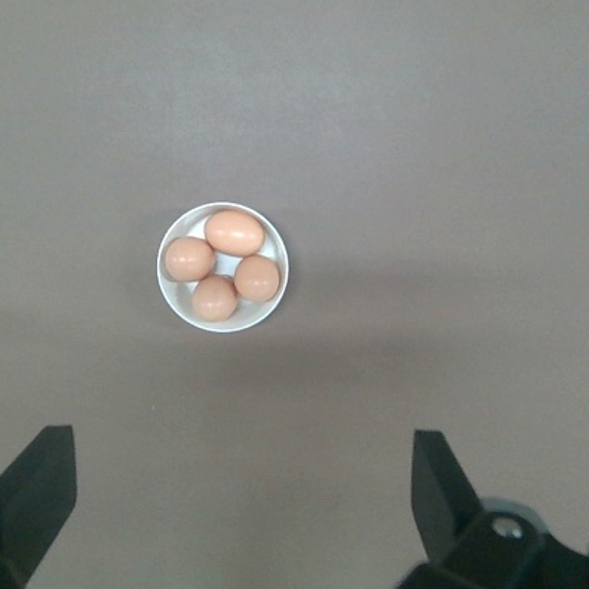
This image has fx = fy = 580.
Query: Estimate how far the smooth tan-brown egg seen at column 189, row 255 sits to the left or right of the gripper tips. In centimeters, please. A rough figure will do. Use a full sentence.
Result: The lateral move that lines the hand up with the smooth tan-brown egg seen at column 189, row 255 is 7 centimeters left.
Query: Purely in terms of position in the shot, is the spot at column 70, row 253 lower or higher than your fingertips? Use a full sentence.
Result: The spot at column 70, row 253 is higher in the shot.
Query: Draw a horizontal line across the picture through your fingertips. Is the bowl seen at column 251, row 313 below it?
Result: No.
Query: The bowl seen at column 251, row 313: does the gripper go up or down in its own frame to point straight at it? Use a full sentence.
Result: In the end effector's frame, the vertical direction toward the bowl seen at column 251, row 313 is down.
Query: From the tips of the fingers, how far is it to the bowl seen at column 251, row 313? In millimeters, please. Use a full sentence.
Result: Measured at the fingertips, my distance to the bowl seen at column 251, row 313 is 374 millimeters.
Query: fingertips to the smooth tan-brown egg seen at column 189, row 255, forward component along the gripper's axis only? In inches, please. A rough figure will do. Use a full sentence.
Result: To be level with the smooth tan-brown egg seen at column 189, row 255, the gripper must still advance 14 inches.
